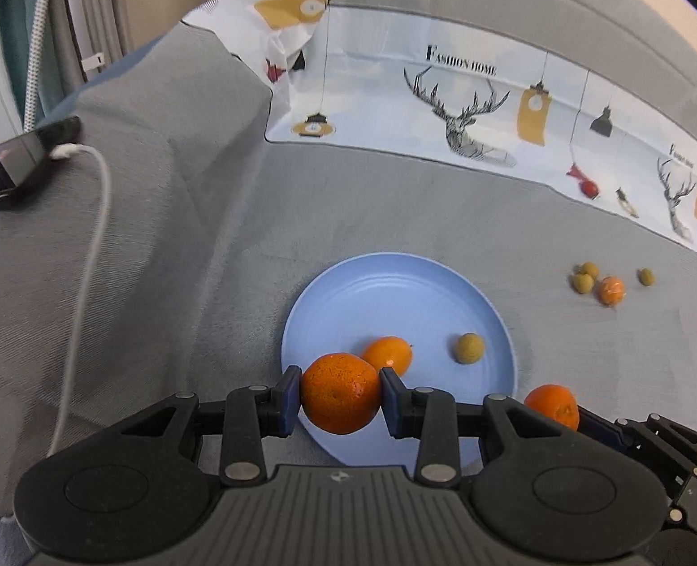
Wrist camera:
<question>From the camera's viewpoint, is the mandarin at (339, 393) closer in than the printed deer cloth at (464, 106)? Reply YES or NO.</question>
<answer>YES</answer>
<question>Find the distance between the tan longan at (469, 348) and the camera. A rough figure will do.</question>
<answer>~26 cm</answer>
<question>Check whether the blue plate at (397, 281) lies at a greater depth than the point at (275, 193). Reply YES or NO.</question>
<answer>NO</answer>
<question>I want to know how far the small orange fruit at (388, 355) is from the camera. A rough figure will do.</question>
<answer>~23 cm</answer>
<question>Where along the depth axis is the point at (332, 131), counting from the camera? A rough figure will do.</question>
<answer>~44 cm</answer>
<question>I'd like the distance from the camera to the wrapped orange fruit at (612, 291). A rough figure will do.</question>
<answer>~31 cm</answer>
